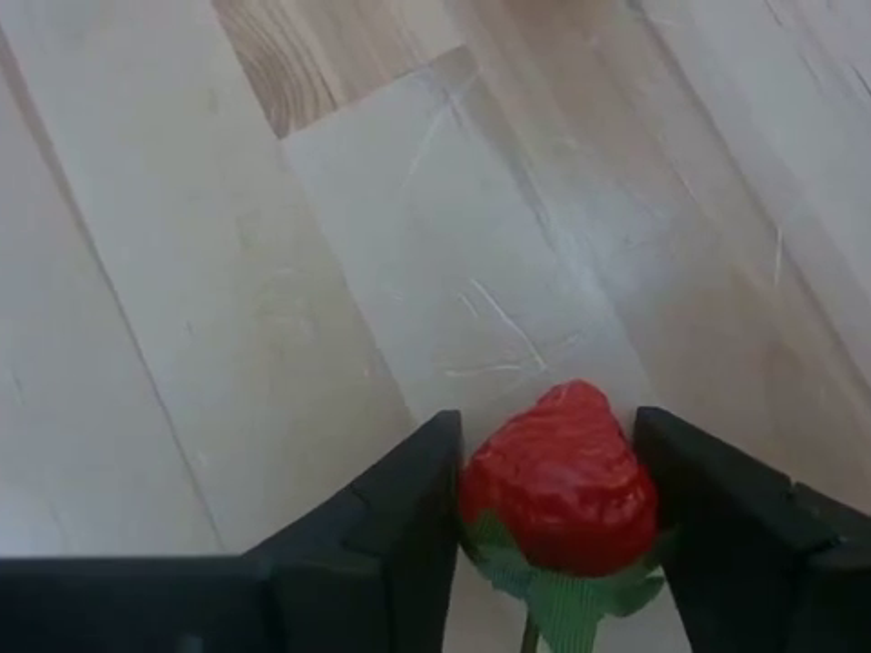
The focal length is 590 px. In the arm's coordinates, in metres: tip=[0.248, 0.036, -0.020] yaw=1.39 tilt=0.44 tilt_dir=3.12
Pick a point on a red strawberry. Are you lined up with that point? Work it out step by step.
Red strawberry: at (556, 479)
Where the gripper would land: (552, 430)
Gap right in the picture ≈ 0.000 m
Gap up in the picture ≈ -0.005 m
Picture right, in the arm's axes = (cos(yaw), sin(yaw)) = (cos(1.39), sin(1.39)) = (0.180, 0.984)
Picture up, in the arm's axes = (-sin(yaw), cos(yaw)) = (-0.984, 0.180)
Move = gap right * picture right + gap up * picture up = 0.000 * (0.180, 0.984) + (-0.005) * (-0.984, 0.180) = (0.005, -0.001) m
New position = tip + move = (0.248, 0.036) + (0.005, -0.001) = (0.253, 0.035) m
Length of the move = sqrt(0.005^2 + (-0.001)^2) = 0.005 m
Lined up (within 0.02 m)? 0.005 < 0.02, so yes
